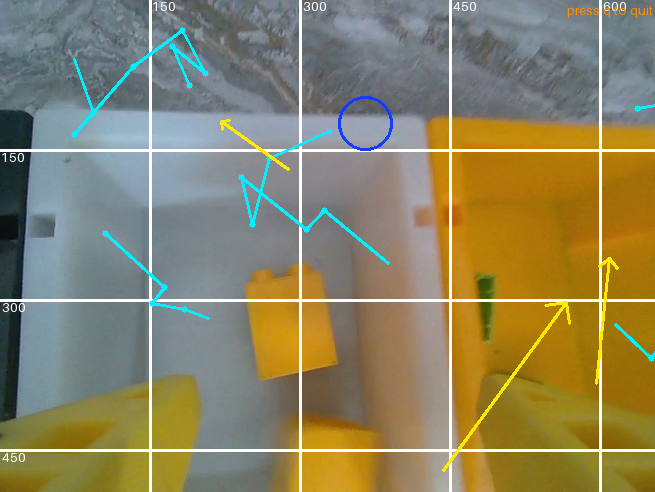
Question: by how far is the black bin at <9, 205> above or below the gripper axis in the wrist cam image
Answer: About 35 millimeters up.

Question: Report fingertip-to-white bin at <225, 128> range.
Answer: Approximately 85 millimeters.

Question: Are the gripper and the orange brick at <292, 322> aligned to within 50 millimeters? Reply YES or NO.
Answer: YES.

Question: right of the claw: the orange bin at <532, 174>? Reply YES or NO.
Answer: YES.

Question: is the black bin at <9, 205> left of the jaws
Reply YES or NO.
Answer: YES.

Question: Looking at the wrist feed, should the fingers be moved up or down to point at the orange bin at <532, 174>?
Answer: Up in the wrist-cam view.

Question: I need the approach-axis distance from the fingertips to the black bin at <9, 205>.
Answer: About 34 millimeters along the axis.

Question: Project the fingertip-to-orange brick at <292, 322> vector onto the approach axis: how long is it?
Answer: It's 63 millimeters.

